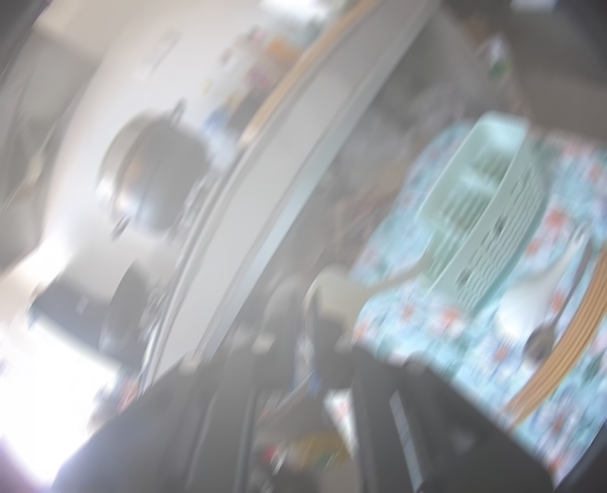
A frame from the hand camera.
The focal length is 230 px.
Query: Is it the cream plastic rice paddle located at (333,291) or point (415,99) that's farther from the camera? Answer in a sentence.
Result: Depth comparison of the cream plastic rice paddle located at (333,291) and point (415,99): the farther is point (415,99).
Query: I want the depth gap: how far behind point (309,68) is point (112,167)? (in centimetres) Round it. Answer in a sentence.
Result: From the viewpoint, point (112,167) is farther than point (309,68) by approximately 8 cm.
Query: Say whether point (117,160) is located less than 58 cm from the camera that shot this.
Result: yes
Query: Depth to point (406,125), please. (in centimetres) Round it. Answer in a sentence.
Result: The estimated depth of point (406,125) from the camera is 61 cm.
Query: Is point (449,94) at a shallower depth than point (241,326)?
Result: yes
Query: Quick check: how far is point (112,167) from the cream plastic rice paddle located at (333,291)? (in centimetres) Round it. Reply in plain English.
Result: Straight-line distance, point (112,167) to the cream plastic rice paddle located at (333,291): 50 cm.
